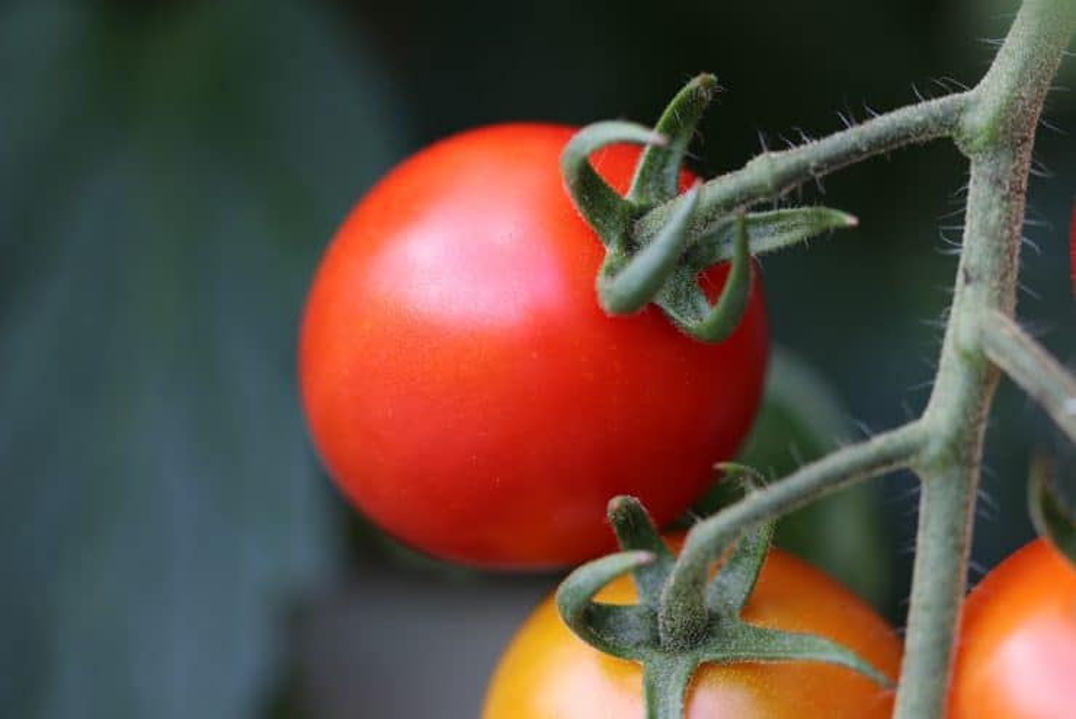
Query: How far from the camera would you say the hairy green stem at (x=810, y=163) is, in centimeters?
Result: Approx. 14.3 centimeters
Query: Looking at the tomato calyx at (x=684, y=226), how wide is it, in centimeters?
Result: Approx. 1.5 centimeters
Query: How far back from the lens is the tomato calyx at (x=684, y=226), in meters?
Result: Approx. 0.141 meters
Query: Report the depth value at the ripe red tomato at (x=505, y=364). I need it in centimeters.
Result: Approx. 15.2 centimeters
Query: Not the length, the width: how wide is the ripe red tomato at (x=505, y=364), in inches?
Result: Approx. 1.1 inches
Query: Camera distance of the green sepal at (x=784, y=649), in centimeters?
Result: Approx. 14.5 centimeters
